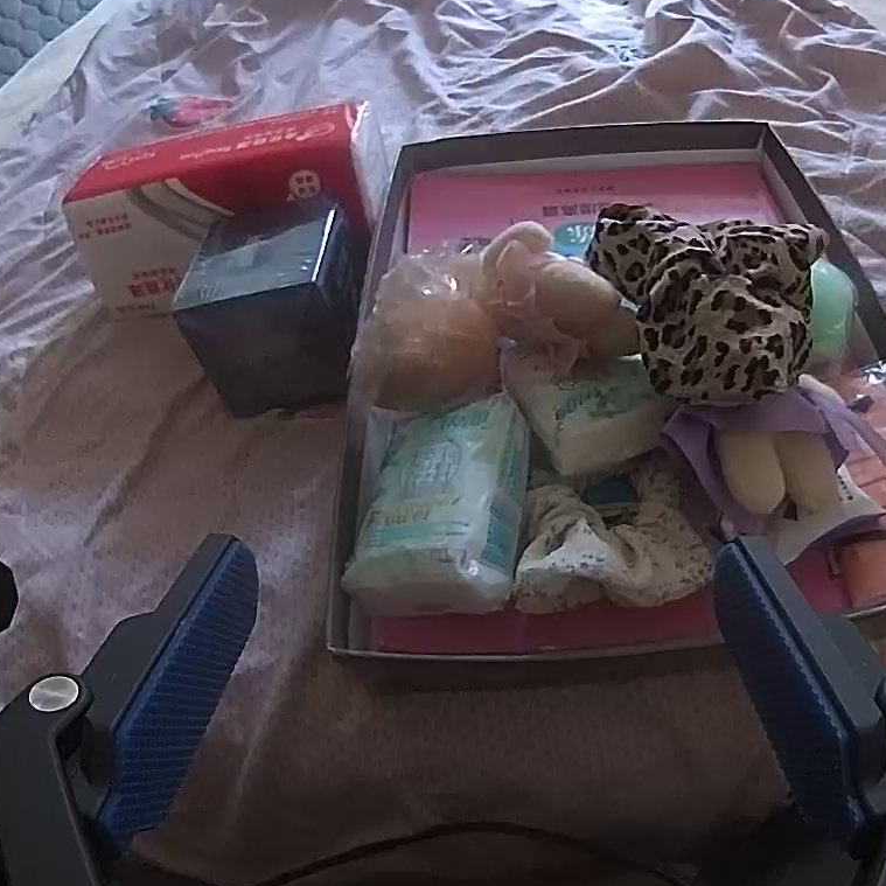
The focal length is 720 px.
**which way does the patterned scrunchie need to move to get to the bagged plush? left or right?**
Left.

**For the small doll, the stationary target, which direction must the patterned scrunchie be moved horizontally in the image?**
Right.

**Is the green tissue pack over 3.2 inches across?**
Nope.

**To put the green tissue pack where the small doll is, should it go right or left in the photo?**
Right.

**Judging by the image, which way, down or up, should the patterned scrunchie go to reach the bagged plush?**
Up.

